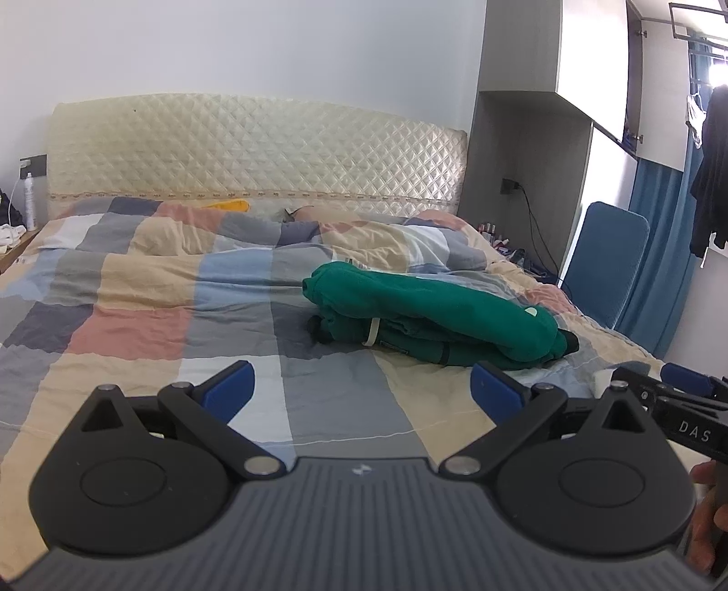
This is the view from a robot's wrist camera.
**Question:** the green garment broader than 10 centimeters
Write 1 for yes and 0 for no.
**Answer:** 1

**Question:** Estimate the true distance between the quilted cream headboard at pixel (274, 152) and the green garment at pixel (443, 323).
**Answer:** approx 97.6 centimeters

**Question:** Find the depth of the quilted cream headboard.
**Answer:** 117.7 centimeters.

